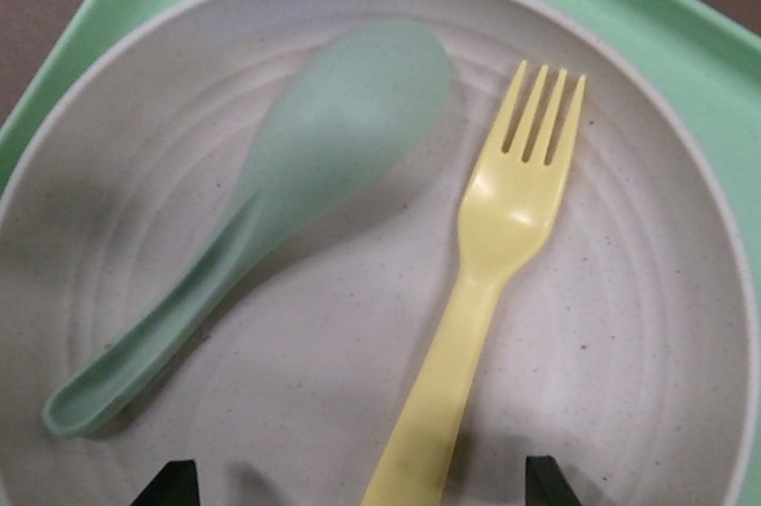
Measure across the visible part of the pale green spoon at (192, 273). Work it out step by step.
Physical span ≈ 15.0 cm
Edge pixels: (44, 421), (432, 34)
Apparent span = √((432 - 44)² + (421 - 34)²) = 548 px
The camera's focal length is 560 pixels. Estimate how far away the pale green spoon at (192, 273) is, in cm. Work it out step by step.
Distance = focal length · physical span / apparent span = 560 · 15.0 / 548 = 15.3 cm
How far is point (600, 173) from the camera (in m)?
0.15
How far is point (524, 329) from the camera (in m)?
0.16
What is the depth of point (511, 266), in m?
0.15
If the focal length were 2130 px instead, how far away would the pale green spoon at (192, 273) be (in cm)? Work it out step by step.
Distance = focal length · physical span / apparent span = 2130 · 15.0 / 548 = 58.3 cm
